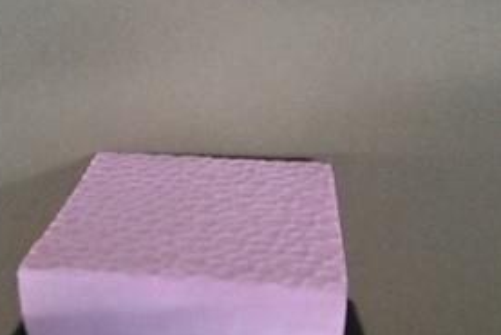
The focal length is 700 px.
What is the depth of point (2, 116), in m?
0.169
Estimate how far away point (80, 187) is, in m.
0.156
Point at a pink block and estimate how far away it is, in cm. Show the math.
Location: (183, 287)
Edges: (29, 334), (340, 334)
Size in the image = 340 − 29 = 311 px
Actual size ≈ 5.6 cm
Distance = focal length × actual size ÷ size in the image = 700 × 5.6 ÷ 311 = 12.6 cm
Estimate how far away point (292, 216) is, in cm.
14.8
